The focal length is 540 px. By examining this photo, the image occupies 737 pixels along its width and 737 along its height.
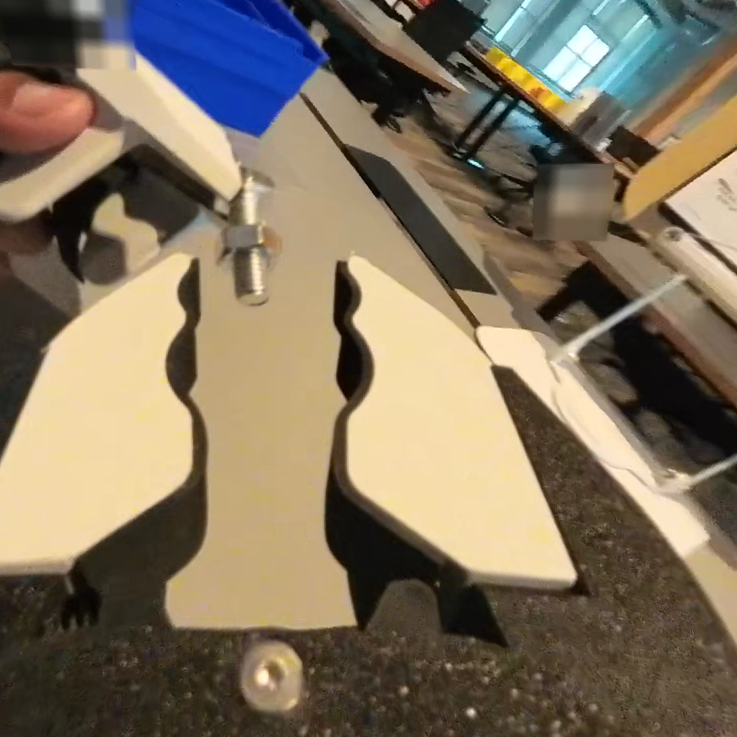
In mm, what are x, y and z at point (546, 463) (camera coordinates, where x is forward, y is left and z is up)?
(82, -23, -12)

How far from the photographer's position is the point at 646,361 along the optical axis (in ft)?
7.242

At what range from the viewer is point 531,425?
0.087 meters

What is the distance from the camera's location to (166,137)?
0.128 m

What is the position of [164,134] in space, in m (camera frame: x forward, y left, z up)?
(0.128, 0.053, 0.061)

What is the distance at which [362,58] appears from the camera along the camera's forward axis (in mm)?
2481

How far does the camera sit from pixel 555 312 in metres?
2.163

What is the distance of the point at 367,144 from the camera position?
2.417 ft

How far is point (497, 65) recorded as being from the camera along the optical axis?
14.890ft

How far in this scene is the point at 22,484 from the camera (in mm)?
65

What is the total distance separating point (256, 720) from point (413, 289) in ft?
1.581

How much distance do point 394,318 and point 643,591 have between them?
0.054 m

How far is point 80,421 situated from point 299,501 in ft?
0.678

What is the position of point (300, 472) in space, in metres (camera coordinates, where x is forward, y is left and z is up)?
(0.286, 0.037, -0.051)

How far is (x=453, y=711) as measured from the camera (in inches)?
2.09
